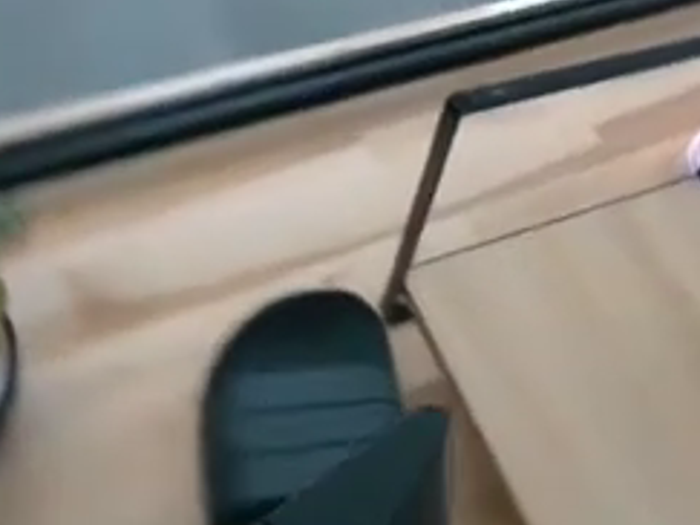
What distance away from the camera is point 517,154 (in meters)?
0.578

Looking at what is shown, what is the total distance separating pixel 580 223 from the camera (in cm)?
50.2

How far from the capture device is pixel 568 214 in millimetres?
508

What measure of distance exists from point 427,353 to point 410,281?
0.049m

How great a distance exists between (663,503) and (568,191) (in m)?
0.216

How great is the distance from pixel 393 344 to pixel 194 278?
0.354 feet

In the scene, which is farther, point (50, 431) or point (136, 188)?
point (136, 188)

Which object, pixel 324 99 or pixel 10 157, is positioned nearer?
pixel 10 157

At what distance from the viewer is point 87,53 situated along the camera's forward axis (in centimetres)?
170.5

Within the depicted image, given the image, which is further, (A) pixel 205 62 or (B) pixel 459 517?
(A) pixel 205 62

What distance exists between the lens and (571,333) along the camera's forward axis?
0.466 metres

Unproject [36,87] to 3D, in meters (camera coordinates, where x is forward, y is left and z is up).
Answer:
(1.654, 0.496, 0.282)

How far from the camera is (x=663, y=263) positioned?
0.495m

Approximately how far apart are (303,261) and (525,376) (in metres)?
0.142

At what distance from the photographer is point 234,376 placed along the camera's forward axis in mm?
448

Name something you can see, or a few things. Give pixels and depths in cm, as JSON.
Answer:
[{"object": "black slide", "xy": [298, 402], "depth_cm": 43.4}]

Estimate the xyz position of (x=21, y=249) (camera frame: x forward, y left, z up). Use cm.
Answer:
(50.4, 15.9, 0.6)

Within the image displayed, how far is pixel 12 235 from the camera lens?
19.92 inches
